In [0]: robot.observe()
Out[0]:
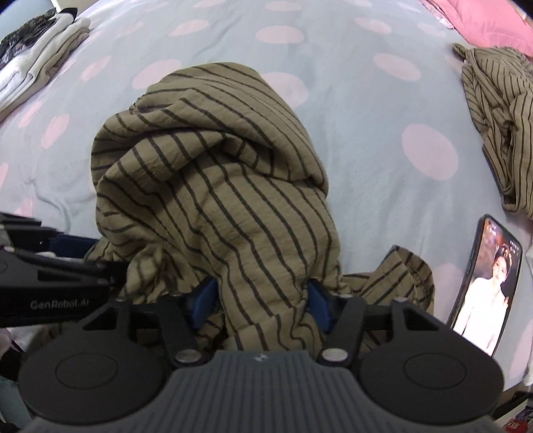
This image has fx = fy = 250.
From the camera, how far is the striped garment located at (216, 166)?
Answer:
~11.7 centimeters
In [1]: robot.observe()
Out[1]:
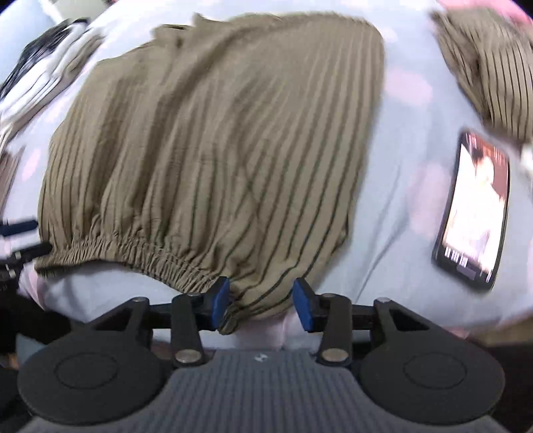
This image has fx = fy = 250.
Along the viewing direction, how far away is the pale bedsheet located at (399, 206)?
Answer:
~19.7 centimeters
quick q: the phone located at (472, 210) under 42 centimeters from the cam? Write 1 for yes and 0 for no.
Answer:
1
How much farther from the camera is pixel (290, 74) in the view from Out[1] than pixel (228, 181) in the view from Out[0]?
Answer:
11.2 centimeters
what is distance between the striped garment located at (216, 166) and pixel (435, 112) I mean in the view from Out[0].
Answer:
~25.0 centimeters
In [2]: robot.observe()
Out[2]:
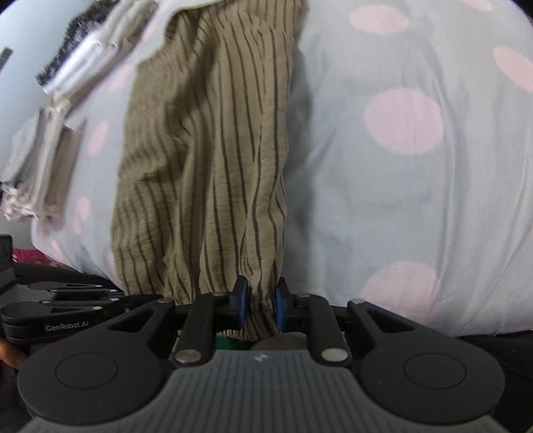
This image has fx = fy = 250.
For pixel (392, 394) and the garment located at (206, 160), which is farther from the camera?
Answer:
the garment located at (206, 160)
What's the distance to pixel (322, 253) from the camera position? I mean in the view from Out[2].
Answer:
~17.6 centimeters
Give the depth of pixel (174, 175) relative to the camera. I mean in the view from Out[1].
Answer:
~20.7 centimeters
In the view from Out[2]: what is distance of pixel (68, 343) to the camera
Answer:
~4.8 centimeters
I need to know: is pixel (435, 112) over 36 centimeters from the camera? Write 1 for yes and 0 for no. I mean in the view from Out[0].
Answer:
0
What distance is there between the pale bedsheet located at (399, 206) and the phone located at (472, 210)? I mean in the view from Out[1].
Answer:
~8.1 centimeters
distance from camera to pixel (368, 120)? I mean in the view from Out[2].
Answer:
~17.7 centimeters
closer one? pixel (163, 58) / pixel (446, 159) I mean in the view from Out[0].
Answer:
pixel (446, 159)
